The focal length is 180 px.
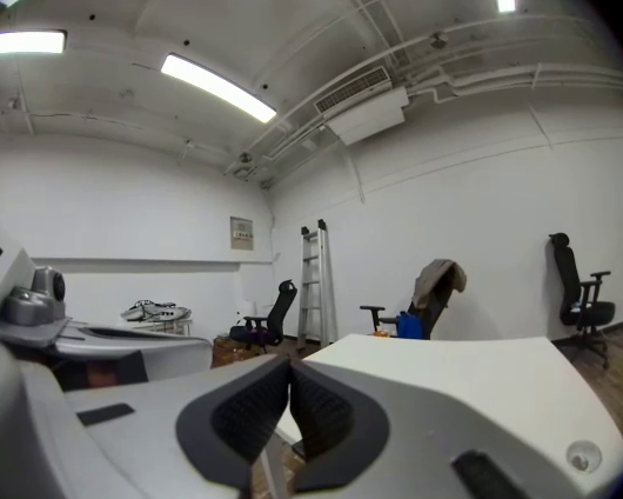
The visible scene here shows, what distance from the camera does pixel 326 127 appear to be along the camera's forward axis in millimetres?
2331

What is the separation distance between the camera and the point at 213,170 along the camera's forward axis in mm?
2563

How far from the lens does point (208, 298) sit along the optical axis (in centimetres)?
224.2

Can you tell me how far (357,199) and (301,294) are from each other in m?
1.57

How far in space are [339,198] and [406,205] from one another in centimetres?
94.1

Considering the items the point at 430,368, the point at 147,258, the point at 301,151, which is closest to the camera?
the point at 430,368

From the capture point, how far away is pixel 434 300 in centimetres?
129.0

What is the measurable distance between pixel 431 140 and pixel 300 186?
2086 millimetres

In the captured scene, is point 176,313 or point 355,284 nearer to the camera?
point 176,313

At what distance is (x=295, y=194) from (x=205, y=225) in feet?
5.23

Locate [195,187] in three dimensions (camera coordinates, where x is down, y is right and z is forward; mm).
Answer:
(-960, -1691, 2275)

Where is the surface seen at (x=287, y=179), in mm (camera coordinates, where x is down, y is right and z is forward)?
(-1319, -432, 3235)

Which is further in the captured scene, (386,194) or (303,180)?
(303,180)

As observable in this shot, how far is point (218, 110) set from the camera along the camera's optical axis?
1.82 metres

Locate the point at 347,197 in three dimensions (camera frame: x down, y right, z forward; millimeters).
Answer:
(-752, 519, 2535)

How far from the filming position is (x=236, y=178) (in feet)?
9.58

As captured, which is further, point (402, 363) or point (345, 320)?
point (345, 320)

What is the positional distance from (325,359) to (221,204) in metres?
2.75

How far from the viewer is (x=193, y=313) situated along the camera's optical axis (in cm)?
201.3

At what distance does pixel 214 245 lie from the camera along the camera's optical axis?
2.39 metres

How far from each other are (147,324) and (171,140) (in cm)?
238.3

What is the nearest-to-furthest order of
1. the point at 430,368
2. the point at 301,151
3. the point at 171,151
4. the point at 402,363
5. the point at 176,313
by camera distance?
1. the point at 430,368
2. the point at 402,363
3. the point at 176,313
4. the point at 171,151
5. the point at 301,151

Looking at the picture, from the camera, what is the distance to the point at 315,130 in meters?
2.30
